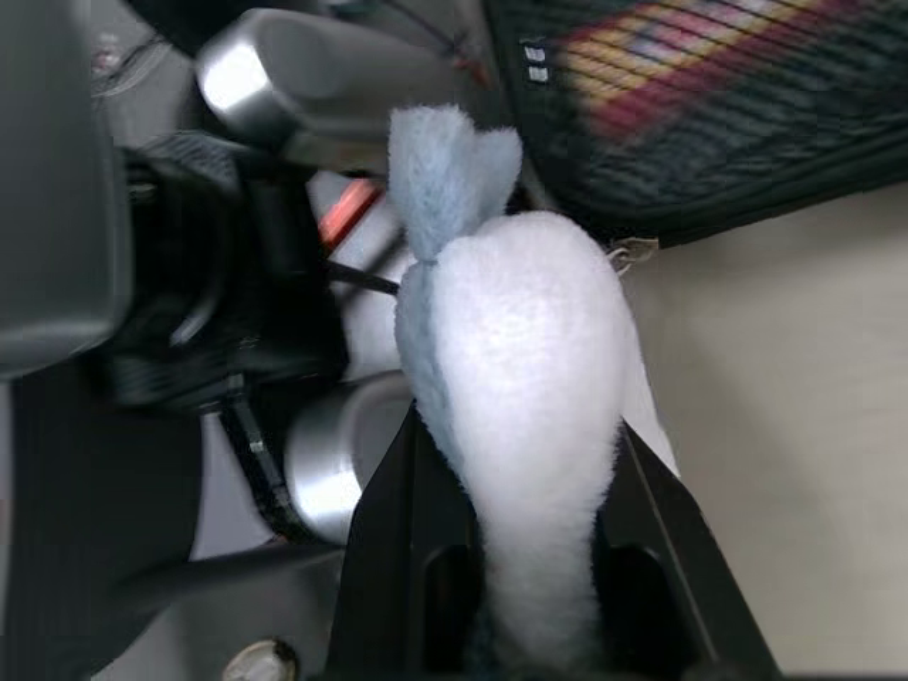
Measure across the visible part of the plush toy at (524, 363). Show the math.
Real span ≈ 5.9 cm
Edge pixels: (437, 106), (592, 564)
Apparent span = √((592 − 437)² + (564 − 106)²) = 484 px
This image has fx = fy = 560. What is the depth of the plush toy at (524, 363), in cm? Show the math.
Distance from the camera = focal length × real span / apparent span = 560 × 5.9 / 484 = 6.8 cm
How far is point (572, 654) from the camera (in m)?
0.065
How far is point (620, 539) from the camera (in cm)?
6.2
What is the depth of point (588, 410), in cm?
6.4
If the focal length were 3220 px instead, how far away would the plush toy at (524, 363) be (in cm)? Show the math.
Distance from the camera = focal length × real span / apparent span = 3220 × 5.9 / 484 = 39.3 cm
